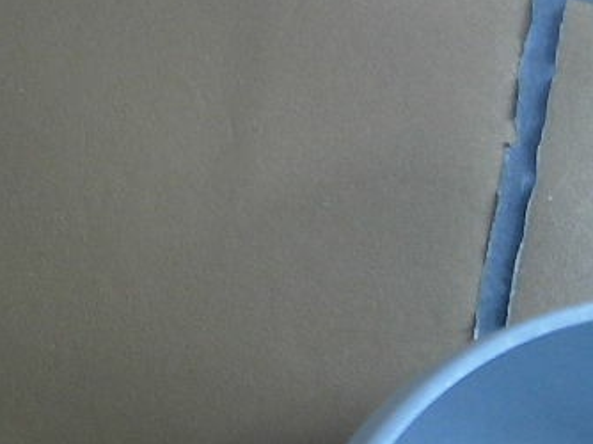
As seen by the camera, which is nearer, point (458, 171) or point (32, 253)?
point (32, 253)

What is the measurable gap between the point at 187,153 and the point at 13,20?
0.171ft

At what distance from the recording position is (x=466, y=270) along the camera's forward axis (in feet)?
0.696

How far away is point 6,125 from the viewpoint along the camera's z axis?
0.623 feet

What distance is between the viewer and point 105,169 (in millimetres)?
194

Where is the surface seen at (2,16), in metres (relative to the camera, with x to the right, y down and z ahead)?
(-0.070, -0.049, 0.191)

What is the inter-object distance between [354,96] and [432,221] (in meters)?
0.037

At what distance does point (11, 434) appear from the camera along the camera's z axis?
18.5cm

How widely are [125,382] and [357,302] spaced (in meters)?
0.060

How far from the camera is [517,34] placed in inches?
8.65

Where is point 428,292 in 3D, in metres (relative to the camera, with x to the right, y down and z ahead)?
(0.033, 0.017, 0.210)

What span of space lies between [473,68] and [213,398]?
0.106 meters

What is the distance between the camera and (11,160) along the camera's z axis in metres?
0.190

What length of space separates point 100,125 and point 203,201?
0.031 meters

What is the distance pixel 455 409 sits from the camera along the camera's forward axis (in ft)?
0.611

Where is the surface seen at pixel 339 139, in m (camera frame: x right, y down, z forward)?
(0.011, -0.021, 0.208)

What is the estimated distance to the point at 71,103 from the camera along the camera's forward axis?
19.4cm

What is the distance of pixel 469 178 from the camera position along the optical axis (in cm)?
21.4

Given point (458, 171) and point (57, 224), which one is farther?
point (458, 171)

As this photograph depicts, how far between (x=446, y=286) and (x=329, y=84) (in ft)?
0.192
